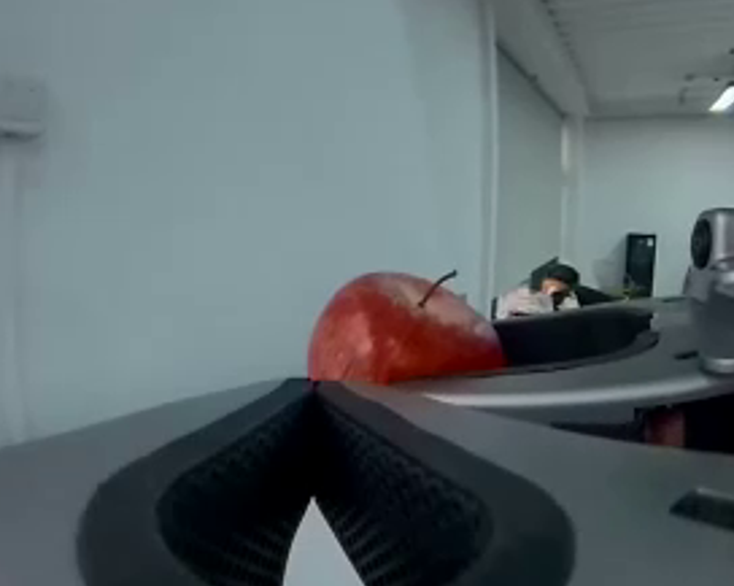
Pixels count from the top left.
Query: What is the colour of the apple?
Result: Red
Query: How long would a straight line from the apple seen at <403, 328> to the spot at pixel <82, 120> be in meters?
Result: 0.61
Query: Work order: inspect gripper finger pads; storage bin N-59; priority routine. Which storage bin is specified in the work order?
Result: The work order specifies storage bin N-59.
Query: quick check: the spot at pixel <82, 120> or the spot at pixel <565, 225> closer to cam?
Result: spot at pixel <82, 120>
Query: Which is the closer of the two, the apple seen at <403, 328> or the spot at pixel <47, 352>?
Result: apple seen at <403, 328>
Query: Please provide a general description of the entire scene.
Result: The dark jaws of a gripper occupy the foreground, with an apple visible just beyond them. A pale wall fills much of the left side, while a grey surface and a silver mechanical-looking object appear on the right. Farther back, a person appears to be present in a room with a ceiling light.
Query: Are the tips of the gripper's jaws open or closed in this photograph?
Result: Closed
